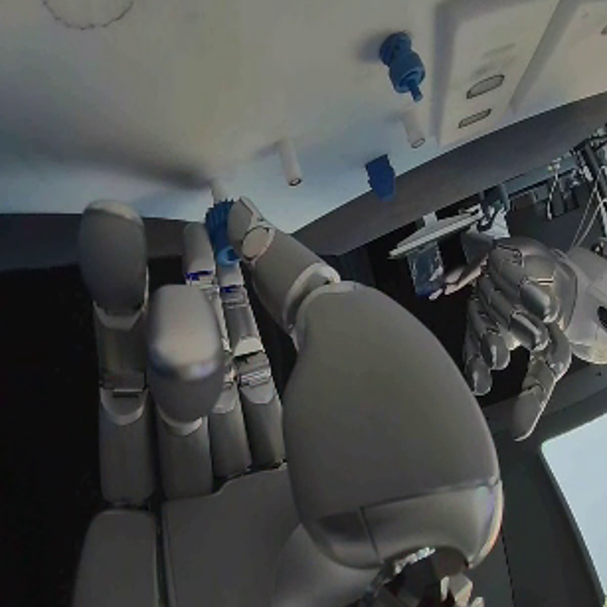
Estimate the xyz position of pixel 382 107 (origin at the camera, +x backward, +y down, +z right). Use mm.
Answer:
(-125, -84, 43)

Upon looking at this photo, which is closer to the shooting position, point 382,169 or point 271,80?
point 271,80

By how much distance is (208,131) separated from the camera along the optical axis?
9.6 cm

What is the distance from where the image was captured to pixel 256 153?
0.412ft

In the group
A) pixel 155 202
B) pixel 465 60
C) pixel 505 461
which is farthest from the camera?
pixel 505 461

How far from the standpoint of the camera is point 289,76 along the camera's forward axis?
0.09m

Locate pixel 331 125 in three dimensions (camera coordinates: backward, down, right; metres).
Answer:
(-0.127, -0.074, 0.015)

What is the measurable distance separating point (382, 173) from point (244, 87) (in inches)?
5.01

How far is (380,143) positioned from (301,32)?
0.361 feet

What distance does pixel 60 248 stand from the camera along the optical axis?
0.12 meters

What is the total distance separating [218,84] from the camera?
0.249 feet

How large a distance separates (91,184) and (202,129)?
5.1cm

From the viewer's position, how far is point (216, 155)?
11.3cm

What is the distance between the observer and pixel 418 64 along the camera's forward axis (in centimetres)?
7.9

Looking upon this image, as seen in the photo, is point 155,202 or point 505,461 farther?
point 505,461

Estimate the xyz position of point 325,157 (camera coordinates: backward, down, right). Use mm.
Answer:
(-158, -74, 14)

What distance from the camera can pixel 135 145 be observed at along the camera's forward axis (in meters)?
0.08

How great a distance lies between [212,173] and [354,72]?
7.8 cm

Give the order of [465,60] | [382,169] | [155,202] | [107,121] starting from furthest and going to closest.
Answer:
[382,169] > [155,202] > [465,60] > [107,121]

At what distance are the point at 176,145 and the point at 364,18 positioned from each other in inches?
3.15

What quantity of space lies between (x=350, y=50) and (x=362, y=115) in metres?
0.05

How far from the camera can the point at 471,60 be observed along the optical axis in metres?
0.09

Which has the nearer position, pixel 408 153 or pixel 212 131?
pixel 212 131
